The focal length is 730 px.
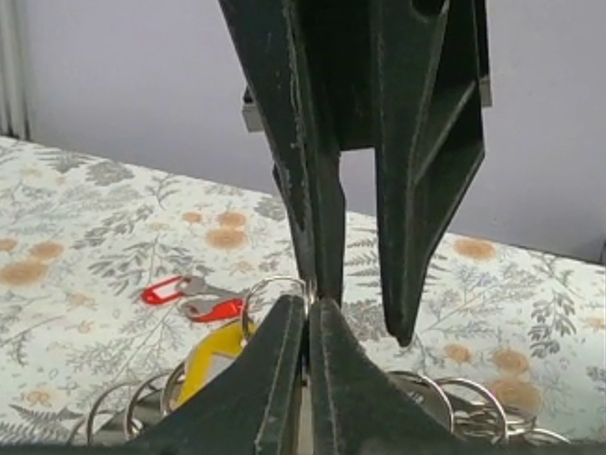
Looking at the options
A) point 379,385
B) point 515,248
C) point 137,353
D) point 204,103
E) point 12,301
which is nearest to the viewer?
point 379,385

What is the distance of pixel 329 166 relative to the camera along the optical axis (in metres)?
0.19

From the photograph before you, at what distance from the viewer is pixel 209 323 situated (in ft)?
1.85

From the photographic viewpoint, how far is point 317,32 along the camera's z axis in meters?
0.18

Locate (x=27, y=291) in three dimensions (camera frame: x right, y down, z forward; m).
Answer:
(-0.222, 0.052, 0.588)

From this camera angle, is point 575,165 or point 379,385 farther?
point 575,165

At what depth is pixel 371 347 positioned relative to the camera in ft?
1.80

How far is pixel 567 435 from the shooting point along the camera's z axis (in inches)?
18.68

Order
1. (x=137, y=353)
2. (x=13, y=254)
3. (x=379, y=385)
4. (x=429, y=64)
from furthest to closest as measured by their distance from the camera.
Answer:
(x=13, y=254) > (x=137, y=353) > (x=429, y=64) > (x=379, y=385)

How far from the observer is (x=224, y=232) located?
700 mm

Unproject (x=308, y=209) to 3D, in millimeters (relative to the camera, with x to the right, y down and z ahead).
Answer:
(1, -4, 173)

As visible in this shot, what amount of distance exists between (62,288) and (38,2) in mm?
436

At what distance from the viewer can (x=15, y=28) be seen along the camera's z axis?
34.95 inches

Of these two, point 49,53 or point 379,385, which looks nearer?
point 379,385

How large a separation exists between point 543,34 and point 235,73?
333mm

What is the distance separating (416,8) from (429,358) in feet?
1.34

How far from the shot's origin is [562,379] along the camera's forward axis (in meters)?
0.53

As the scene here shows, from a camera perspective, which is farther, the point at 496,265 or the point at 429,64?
the point at 496,265

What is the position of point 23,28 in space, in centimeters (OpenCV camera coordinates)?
(-34.2, -24.3, 88.9)

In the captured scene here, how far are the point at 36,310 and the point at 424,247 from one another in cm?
45.3

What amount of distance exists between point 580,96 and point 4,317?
21.99 inches

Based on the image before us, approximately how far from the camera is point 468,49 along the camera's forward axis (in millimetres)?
193

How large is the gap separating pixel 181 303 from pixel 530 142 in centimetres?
39.5
